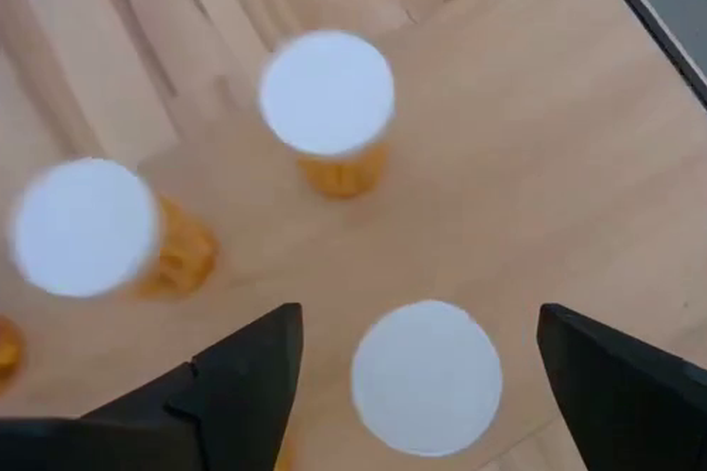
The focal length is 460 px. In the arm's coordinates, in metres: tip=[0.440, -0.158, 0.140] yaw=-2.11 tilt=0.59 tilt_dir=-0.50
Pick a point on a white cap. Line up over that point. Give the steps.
White cap: pixel (424, 365)
Spot straight below the gripper: (419, 326)
Offset right in the picture ≈ 0.002 m
Offset up in the picture ≈ -0.011 m
Picture right, in the arm's axes = (cos(yaw), sin(yaw)) = (cos(-2.11), sin(-2.11)) = (-0.513, -0.858)
Picture up, in the arm's axes = (-sin(yaw), cos(yaw)) = (0.858, -0.513)
Move = offset right × picture right + offset up × picture up = 0.002 × (-0.513, -0.858) + (-0.011) × (0.858, -0.513) = (-0.010, 0.004) m
Target = tip + move = (0.440, -0.158) + (-0.010, 0.004) = (0.430, -0.154) m
Distance to move = √((-0.010)² + 0.004²) = 0.011 m
Lined up before moving (within 0.02 m)? 0.011 < 0.02, so yes
